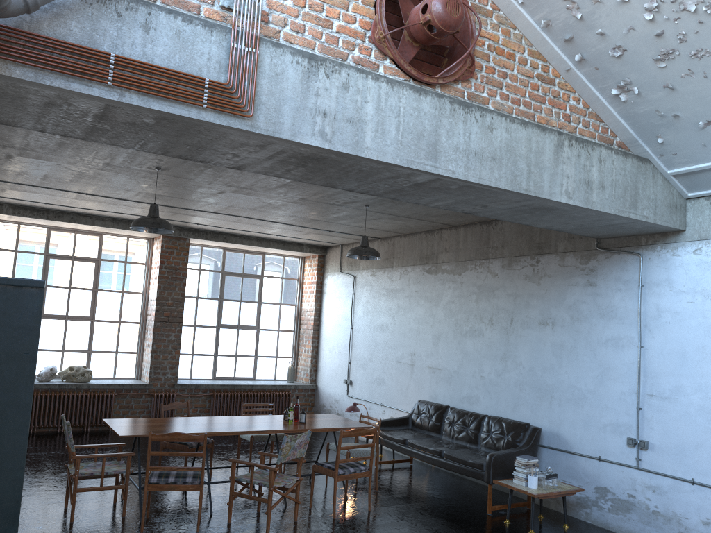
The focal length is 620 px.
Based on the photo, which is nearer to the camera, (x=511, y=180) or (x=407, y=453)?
(x=511, y=180)

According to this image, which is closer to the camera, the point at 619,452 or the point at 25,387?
the point at 25,387

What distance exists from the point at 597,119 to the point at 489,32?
156 centimetres

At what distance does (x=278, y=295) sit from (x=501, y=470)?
7.68 metres

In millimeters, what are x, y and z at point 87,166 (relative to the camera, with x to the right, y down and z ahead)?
(-3262, -1214, 7505)

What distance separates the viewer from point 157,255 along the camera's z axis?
39.9 ft

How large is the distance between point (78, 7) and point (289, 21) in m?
1.44

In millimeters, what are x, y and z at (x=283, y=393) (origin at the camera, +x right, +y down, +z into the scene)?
(-1515, 2671, 12978)

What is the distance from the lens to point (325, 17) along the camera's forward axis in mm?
4604

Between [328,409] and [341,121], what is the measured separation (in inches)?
372

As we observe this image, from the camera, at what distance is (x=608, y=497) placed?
7.18m

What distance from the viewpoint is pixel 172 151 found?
4770 mm

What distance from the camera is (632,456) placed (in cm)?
697

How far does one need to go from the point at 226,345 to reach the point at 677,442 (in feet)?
30.3

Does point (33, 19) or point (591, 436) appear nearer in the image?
point (33, 19)

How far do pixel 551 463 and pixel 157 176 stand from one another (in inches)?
240

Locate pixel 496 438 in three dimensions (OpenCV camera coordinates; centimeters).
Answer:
(187, 229, 821)

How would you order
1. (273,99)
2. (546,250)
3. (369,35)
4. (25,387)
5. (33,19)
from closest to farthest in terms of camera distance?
1. (25,387)
2. (33,19)
3. (273,99)
4. (369,35)
5. (546,250)

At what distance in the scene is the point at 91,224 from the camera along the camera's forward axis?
11.3m

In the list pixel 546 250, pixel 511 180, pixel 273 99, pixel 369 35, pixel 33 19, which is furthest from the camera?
pixel 546 250

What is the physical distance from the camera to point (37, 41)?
3.46 metres

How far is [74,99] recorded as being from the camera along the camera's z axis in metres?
3.72

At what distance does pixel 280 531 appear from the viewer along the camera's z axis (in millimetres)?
6374
